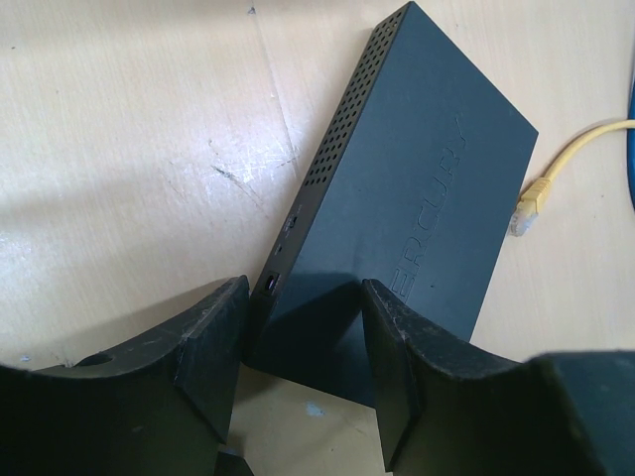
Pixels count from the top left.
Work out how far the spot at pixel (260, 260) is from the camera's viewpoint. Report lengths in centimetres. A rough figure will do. 16 cm
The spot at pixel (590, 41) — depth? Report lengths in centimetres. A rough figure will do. 26 cm
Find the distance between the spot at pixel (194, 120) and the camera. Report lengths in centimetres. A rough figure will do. 14 cm
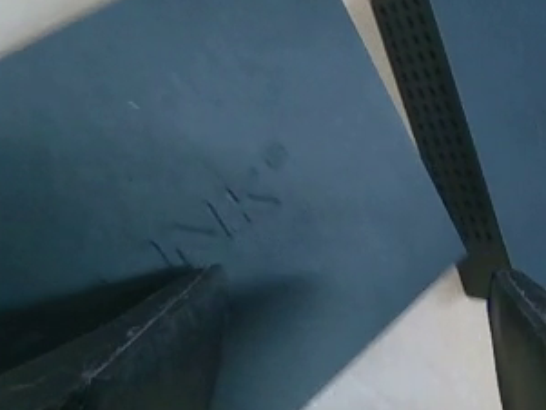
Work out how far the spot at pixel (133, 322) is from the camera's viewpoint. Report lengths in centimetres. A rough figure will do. 12 cm
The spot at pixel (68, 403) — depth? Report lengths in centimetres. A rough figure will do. 9 cm
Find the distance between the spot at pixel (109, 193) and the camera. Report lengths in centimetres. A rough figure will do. 14 cm
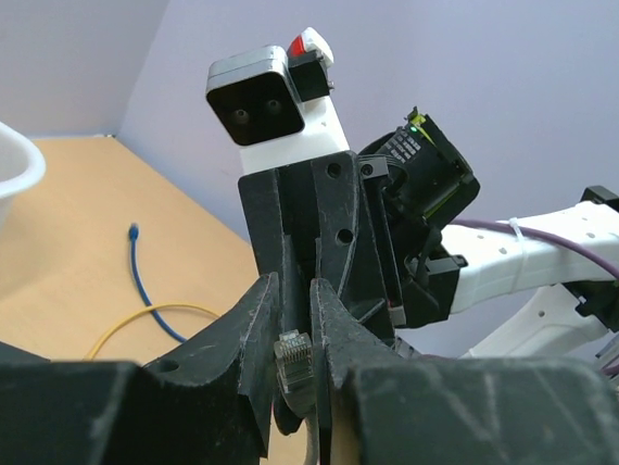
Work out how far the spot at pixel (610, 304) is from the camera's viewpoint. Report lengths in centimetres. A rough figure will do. 40 cm
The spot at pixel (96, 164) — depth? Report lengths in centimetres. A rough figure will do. 79 cm
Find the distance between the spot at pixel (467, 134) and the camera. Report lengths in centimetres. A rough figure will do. 71 cm
